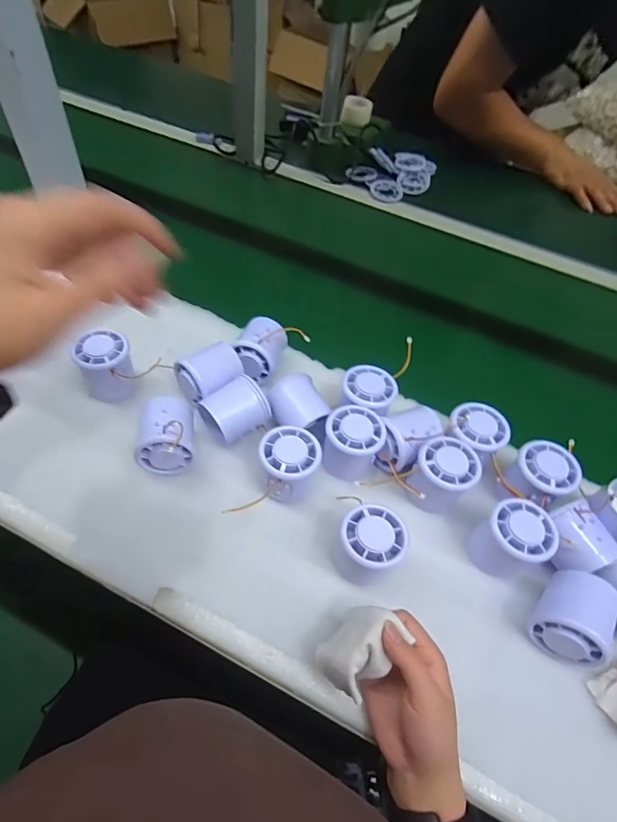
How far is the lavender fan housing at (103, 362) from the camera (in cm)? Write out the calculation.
Endpoints: (103, 329), (103, 402)
Real span ≈ 7.8 cm
Apparent span = 402 - 329 = 73 px
Focal length ≈ 430 px
Depth = focal length * real span / apparent span = 430 * 7.8 / 73 = 45.9 cm
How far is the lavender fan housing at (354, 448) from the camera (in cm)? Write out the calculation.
Endpoints: (354, 405), (354, 482)
Real span ≈ 7.6 cm
Apparent span = 482 - 405 = 77 px
Depth = focal length * real span / apparent span = 430 * 7.6 / 77 = 42.4 cm
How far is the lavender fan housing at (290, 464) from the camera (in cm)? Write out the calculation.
Endpoints: (288, 426), (288, 502)
Real span ≈ 7.3 cm
Apparent span = 502 - 426 = 76 px
Depth = focal length * real span / apparent span = 430 * 7.3 / 76 = 41.3 cm
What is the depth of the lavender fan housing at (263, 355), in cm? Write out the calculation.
Endpoints: (275, 320), (246, 375)
Real span ≈ 6.8 cm
Apparent span = sqrt((275 - 246)^2 + (375 - 320)^2) = 62 px
Depth = focal length * real span / apparent span = 430 * 6.8 / 62 = 47.2 cm
